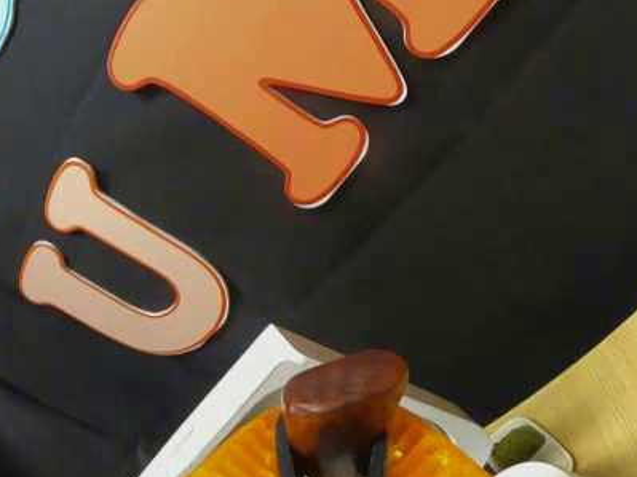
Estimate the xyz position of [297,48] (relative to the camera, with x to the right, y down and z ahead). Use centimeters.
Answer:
(-2.0, -20.5, 45.9)

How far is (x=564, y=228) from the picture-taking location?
53.5 centimetres

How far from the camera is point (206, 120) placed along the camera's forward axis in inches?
20.08

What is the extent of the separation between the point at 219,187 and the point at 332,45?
21.2 centimetres

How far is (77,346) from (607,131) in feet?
2.722

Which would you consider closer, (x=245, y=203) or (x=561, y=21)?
(x=561, y=21)

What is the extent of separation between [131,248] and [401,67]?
1.310 feet

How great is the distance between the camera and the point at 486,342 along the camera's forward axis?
621mm

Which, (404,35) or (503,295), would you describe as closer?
(404,35)

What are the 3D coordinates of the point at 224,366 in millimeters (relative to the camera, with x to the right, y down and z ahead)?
(-135, 212, 715)

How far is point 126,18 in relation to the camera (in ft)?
1.508

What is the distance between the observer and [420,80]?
1.540 ft

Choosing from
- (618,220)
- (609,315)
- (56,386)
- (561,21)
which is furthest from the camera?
(56,386)

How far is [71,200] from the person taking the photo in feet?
1.916

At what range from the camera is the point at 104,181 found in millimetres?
565

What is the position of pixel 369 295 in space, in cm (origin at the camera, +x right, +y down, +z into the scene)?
(6.0, 7.8, 60.1)

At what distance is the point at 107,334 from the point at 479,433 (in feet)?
1.922

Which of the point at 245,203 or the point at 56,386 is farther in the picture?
the point at 56,386

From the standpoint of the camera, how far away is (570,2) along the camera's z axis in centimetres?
41.5

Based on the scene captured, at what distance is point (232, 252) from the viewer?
591 millimetres

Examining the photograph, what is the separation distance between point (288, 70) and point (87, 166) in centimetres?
27.5

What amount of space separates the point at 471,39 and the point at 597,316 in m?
0.426

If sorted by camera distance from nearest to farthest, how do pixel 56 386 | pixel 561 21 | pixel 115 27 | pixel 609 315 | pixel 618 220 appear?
1. pixel 561 21
2. pixel 115 27
3. pixel 618 220
4. pixel 609 315
5. pixel 56 386
